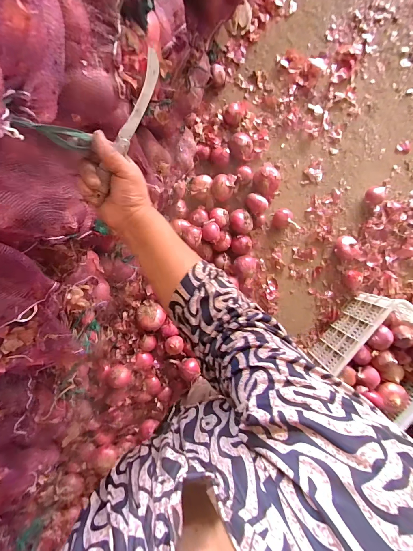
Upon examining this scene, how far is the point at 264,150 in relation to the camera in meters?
1.26

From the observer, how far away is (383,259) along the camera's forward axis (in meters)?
1.29

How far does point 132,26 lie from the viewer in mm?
462

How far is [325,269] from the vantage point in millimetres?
1322

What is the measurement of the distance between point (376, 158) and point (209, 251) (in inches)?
33.97

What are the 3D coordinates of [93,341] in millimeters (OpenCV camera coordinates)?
(-374, 217, 923)

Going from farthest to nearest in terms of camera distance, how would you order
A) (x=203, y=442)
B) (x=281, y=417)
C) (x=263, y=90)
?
(x=263, y=90)
(x=203, y=442)
(x=281, y=417)

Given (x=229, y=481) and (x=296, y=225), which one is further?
(x=296, y=225)

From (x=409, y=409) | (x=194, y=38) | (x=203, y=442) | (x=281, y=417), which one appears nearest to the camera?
(x=281, y=417)

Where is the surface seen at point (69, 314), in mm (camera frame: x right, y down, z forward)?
(-405, 116, 826)

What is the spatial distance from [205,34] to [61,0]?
56.6cm

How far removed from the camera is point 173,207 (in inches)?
47.26

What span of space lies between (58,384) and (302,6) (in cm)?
181.9

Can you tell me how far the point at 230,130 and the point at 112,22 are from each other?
35.57 inches

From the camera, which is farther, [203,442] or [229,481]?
[203,442]

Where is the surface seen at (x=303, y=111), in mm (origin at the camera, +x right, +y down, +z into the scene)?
(431, -728, 1237)

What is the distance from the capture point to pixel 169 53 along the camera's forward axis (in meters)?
0.63

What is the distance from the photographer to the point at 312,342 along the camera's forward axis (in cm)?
136.1

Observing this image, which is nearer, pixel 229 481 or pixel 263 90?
pixel 229 481

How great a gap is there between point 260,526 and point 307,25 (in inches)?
67.37

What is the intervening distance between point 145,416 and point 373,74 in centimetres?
187.4

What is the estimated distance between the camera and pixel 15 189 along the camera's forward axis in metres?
0.46

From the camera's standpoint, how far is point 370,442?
201 millimetres
